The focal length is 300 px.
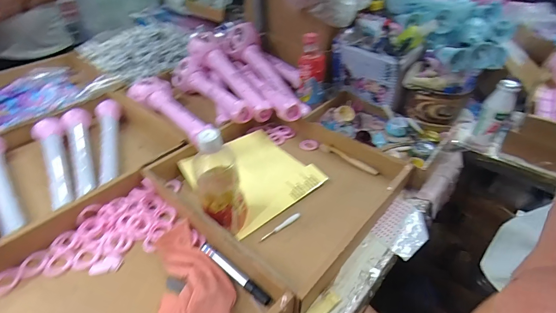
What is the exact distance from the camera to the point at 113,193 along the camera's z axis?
541 millimetres

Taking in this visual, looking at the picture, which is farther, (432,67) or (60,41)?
(60,41)

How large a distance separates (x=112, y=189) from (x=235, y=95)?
0.330 metres

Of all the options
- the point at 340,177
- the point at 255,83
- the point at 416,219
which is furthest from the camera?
the point at 255,83

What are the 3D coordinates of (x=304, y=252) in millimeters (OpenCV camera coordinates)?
(41, 153, 483)

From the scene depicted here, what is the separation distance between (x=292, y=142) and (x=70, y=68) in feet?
2.637

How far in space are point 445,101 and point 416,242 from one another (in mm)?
339

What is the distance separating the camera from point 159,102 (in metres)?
0.727

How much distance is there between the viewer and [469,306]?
3.298 feet

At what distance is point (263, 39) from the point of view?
35.30 inches

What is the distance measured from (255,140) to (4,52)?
3.307ft

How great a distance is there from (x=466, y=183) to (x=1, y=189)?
1109 millimetres

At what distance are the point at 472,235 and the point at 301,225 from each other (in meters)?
0.665

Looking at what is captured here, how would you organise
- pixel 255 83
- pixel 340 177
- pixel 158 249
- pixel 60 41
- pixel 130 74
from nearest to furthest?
pixel 158 249, pixel 340 177, pixel 255 83, pixel 130 74, pixel 60 41

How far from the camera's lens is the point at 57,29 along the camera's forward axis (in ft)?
3.725

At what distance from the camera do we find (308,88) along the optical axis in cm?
73.3

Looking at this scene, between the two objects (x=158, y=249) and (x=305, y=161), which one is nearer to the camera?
(x=158, y=249)

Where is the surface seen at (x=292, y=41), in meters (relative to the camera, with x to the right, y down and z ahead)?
(0.038, -0.307, 0.812)

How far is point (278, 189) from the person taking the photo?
0.580m

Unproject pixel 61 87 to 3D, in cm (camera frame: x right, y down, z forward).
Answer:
(-60.4, -19.1, 84.9)

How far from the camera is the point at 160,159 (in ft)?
1.906

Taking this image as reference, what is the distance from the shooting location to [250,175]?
593 mm
